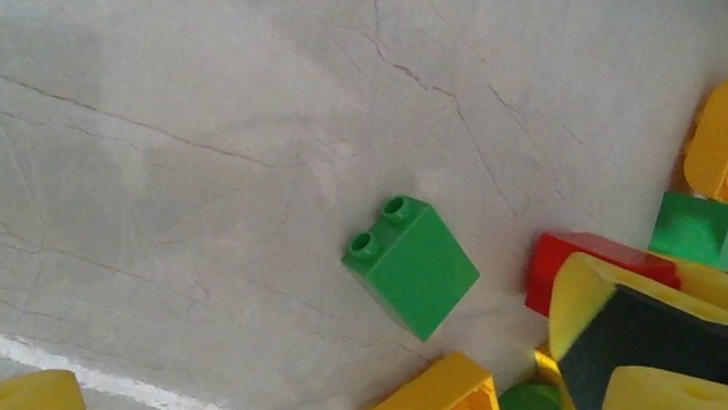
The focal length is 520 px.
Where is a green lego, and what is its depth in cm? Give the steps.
Position in the image: (406, 260)
Edge pixels: (378, 299), (447, 230)
Size in the image = √((447 − 378)² + (299 − 230)²) = 98 px
Actual size ≈ 3.2 cm
Depth = focal length × actual size ÷ size in the image = 520 × 3.2 ÷ 98 = 17.0 cm
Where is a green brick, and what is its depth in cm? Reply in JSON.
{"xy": [707, 231], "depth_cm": 24.0}
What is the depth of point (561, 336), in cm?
18.1
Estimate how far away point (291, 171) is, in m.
0.156
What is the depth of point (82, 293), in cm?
13.4
